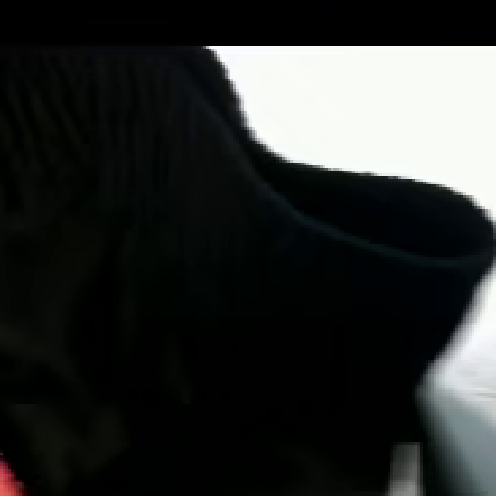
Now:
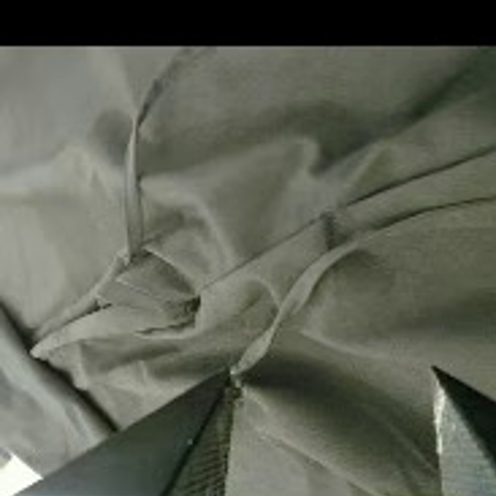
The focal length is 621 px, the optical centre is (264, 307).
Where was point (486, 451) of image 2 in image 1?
on the gripper
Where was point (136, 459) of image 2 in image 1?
on the gripper
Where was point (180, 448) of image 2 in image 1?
on the gripper
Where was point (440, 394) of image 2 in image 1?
on the gripper
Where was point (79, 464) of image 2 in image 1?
on the gripper
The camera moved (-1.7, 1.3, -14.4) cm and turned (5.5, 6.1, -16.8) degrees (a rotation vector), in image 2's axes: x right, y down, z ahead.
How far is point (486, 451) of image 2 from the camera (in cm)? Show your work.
Match in image 1: it moves with the camera, so can't triangulate
Depth by eye ≈ 12.7 cm
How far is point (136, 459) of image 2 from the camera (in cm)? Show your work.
Match in image 1: it moves with the camera, so can't triangulate
Depth by eye ≈ 11.3 cm
